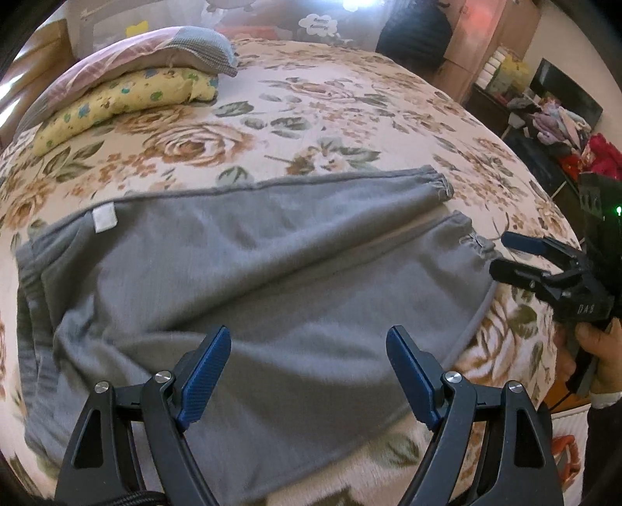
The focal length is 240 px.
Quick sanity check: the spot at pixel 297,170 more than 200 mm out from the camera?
yes
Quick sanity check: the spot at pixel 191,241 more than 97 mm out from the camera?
yes
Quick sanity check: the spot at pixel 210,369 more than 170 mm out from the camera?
no
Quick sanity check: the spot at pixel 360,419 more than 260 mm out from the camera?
no
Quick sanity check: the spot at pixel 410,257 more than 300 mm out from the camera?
no
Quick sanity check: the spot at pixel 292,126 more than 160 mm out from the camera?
yes
